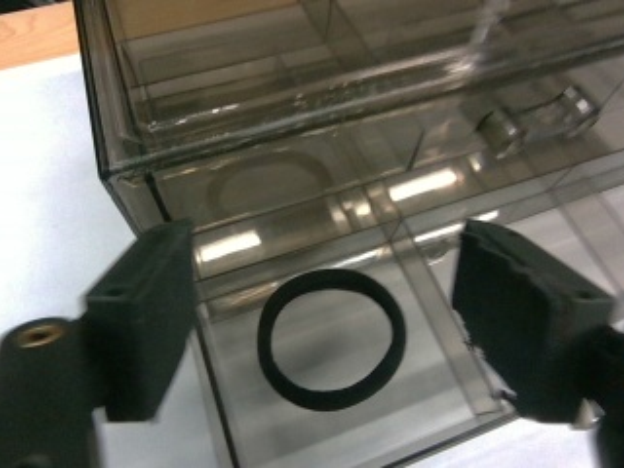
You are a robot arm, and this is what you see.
Tell me how far into the scene the spot at pixel (570, 404) sits, measured from the camera.
A) 10.6 inches
B) 1.6 inches
C) 5.7 inches
D) 3.0 inches
-> D) 3.0 inches
Is it the case that the spot at pixel (564, 215) is closer to the camera than the spot at pixel (194, 390)?
A) No
B) Yes
-> A) No
Does the spot at pixel (548, 223) lie farther from the camera than the spot at pixel (2, 390)?
A) No
B) Yes
-> B) Yes
